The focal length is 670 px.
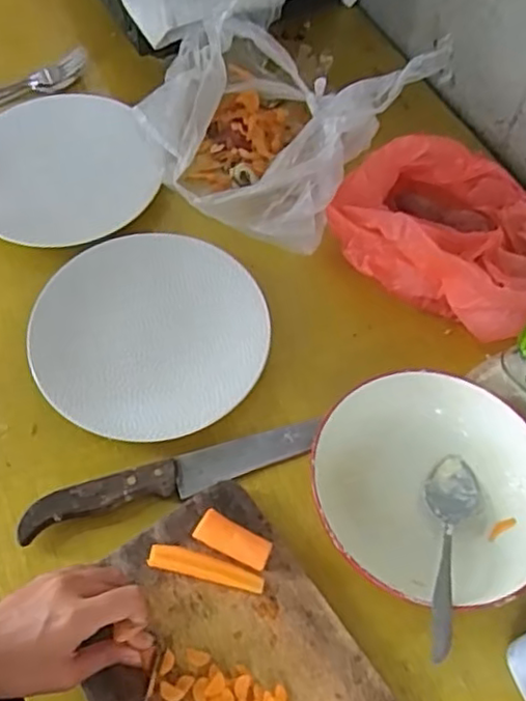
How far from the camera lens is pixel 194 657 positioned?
455 mm

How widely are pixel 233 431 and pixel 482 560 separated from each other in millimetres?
208

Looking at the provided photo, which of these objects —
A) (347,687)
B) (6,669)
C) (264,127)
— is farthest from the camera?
(264,127)

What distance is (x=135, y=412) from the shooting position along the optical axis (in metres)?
0.525

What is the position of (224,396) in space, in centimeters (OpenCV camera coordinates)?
(-3.2, 3.7, 53.4)

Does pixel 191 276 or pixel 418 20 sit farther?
pixel 418 20

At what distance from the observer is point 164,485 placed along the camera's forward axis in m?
0.516

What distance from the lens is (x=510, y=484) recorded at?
0.521 metres

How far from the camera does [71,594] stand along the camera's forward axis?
404 mm

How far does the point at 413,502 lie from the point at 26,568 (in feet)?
0.966

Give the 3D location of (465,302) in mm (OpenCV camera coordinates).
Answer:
(166, -40, 579)

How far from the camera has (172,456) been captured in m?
0.533

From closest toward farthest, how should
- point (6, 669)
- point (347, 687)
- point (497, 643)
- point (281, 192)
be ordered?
point (6, 669) → point (347, 687) → point (497, 643) → point (281, 192)

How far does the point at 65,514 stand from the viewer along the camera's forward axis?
0.495m

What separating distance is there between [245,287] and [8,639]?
1.068 feet

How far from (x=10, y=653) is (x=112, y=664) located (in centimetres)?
7.6

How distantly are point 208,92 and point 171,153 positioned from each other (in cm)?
6.4

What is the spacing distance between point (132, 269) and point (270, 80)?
10.39 inches

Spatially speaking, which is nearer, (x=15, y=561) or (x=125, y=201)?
(x=15, y=561)

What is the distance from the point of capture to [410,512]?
0.519 m

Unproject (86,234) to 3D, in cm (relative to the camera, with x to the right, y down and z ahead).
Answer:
(-16.6, -10.8, 61.6)

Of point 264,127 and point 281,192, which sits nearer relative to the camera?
point 281,192

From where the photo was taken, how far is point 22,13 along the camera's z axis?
2.670ft
